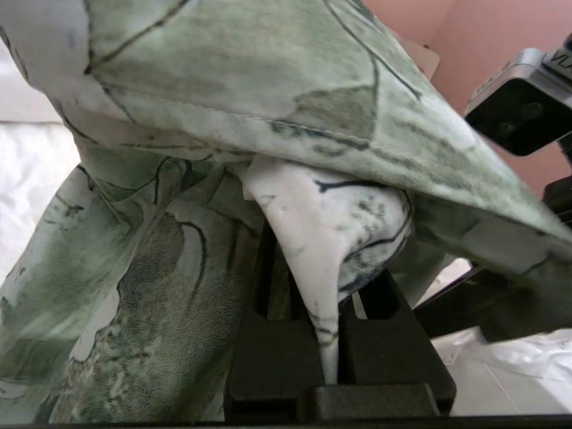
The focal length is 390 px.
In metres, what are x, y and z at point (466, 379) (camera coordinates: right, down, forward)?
(0.442, 0.408, 0.968)

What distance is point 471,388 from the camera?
97.0cm

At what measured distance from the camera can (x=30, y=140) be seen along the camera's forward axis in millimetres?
684

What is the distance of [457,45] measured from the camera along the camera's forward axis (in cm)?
219.3

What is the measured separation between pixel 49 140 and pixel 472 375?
3.535 ft

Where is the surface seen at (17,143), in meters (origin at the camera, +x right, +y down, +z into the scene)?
(-0.467, -0.123, 0.661)

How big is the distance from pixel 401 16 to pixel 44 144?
2.14m

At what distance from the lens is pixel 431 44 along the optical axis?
7.649ft

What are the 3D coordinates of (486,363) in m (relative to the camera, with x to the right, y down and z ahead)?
(0.481, 0.359, 0.948)

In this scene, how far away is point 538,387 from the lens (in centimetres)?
86.7

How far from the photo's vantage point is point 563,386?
0.85 metres

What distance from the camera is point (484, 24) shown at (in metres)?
2.05

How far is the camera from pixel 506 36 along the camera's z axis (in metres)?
1.93

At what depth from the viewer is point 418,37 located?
2.36m
